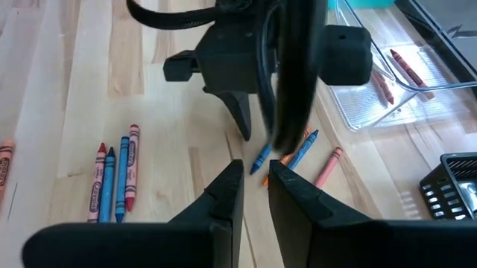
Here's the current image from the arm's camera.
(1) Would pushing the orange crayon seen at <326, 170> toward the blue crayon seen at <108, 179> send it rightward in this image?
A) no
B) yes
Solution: A)
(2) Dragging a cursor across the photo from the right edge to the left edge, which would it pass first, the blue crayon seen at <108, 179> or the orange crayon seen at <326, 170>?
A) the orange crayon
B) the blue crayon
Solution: A)
